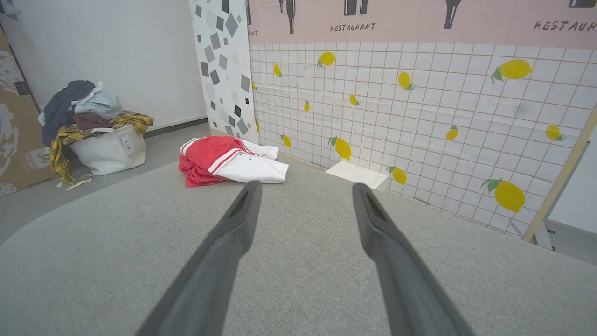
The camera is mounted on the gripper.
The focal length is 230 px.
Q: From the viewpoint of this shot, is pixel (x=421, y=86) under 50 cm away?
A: no
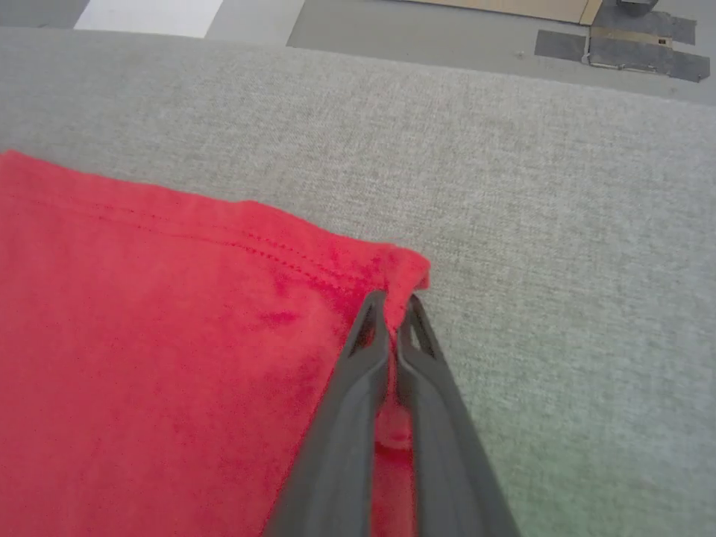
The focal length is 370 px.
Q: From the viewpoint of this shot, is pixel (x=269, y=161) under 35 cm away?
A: yes
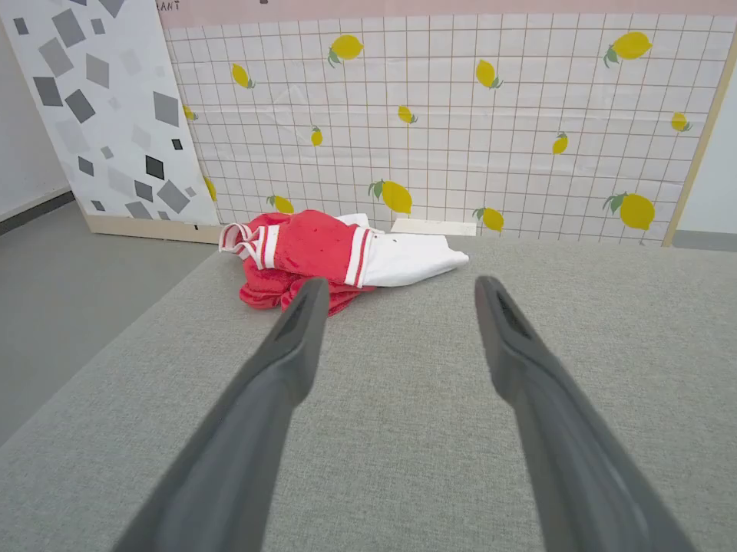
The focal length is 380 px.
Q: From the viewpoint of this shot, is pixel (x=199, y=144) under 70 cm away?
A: no
